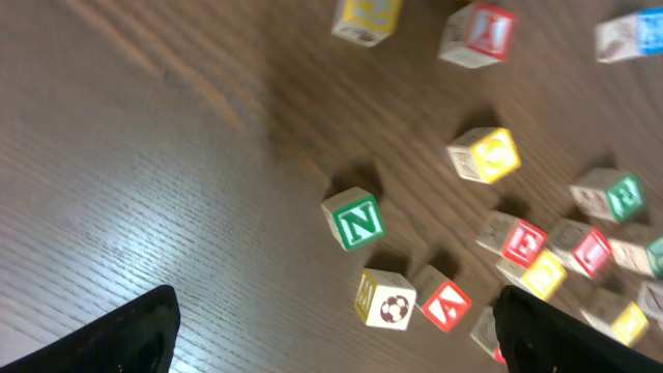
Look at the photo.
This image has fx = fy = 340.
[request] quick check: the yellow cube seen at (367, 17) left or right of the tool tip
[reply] right
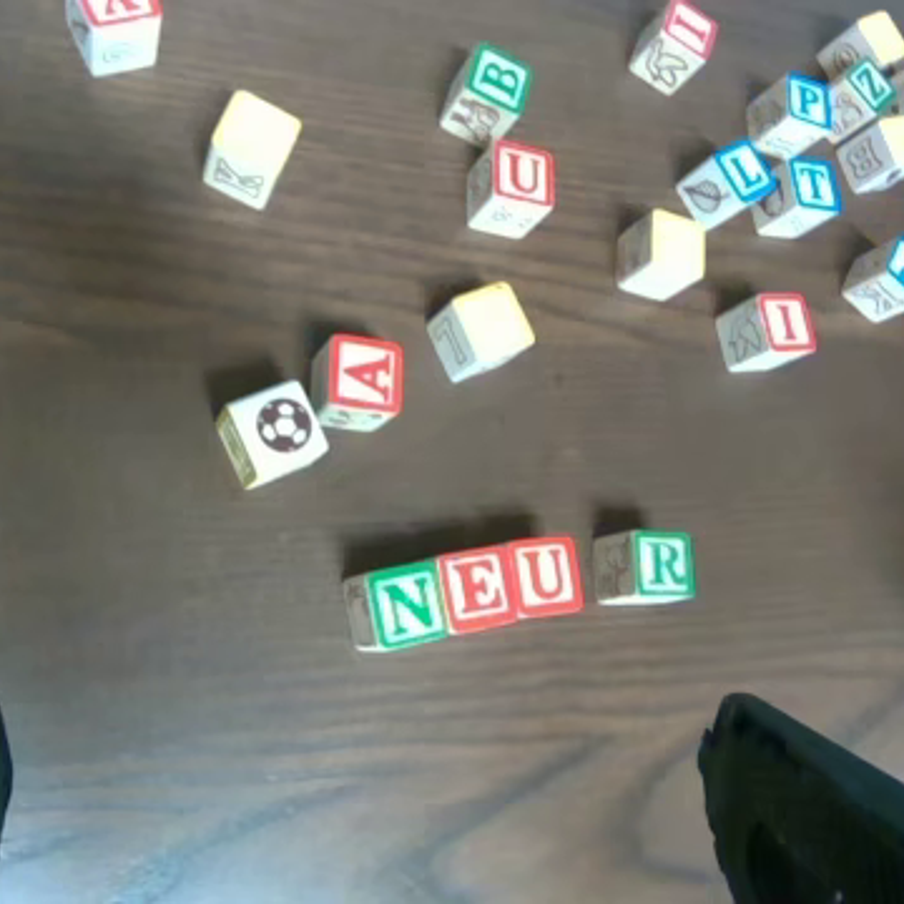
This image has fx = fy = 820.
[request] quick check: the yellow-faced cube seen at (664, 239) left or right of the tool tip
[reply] right
